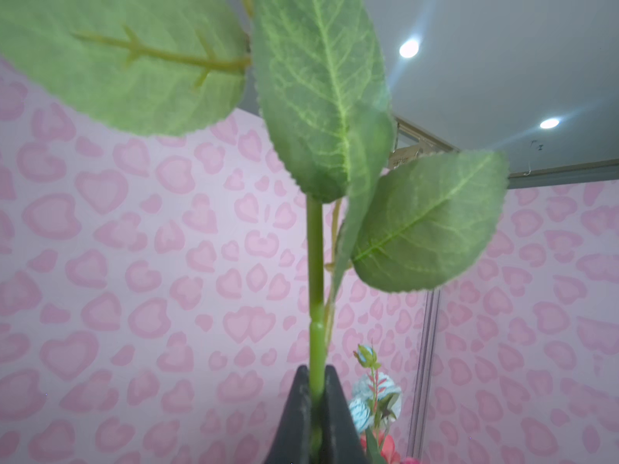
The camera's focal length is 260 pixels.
the point at [555, 336] range from camera ... 60 centimeters
the point at [613, 275]/the point at [24, 327] closer to camera ... The point at [24, 327]
the point at [353, 257] or the point at [35, 437] farther away ... The point at [35, 437]
lens-to-point at [515, 443] distance ... 64 centimeters
distance camera to the point at [313, 318] ... 8 centimeters
real distance the point at [24, 327] to the point at [353, 257] ... 58 centimeters
